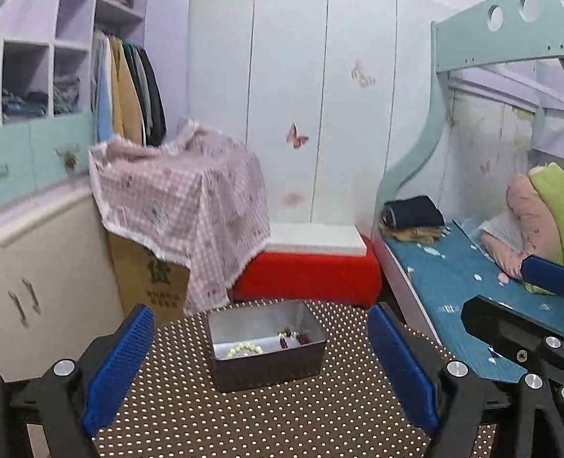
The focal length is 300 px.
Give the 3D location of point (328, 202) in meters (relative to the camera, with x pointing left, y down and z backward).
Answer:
(-0.272, -0.152, -1.755)

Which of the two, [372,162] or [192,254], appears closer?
[192,254]

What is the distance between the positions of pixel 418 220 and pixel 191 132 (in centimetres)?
127.7

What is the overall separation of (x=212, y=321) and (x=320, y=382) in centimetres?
17.4

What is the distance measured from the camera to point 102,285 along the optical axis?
104.8 centimetres

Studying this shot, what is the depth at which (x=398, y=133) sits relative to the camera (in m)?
1.575

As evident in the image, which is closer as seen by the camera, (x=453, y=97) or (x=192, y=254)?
(x=192, y=254)

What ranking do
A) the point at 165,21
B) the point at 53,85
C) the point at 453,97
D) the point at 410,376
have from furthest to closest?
the point at 453,97 → the point at 165,21 → the point at 53,85 → the point at 410,376

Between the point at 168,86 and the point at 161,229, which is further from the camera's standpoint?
the point at 168,86

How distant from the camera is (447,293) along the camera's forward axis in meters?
1.064

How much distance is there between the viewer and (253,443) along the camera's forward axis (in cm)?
28.1

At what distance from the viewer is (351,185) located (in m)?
1.710

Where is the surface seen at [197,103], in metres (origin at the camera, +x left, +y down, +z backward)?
(0.466, -0.705, -1.543)

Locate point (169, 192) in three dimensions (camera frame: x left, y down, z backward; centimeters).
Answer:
(36.8, -12.1, -94.2)

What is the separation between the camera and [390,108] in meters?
1.526

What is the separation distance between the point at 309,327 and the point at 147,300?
98.3 centimetres

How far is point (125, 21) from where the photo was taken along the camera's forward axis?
1225 millimetres

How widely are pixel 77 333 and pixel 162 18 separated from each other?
5.331ft

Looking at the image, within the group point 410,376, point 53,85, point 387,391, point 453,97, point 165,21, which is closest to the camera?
point 410,376

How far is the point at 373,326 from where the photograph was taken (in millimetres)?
113

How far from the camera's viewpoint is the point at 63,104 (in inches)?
34.46

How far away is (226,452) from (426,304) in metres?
0.971

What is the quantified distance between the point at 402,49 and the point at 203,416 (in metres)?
1.818
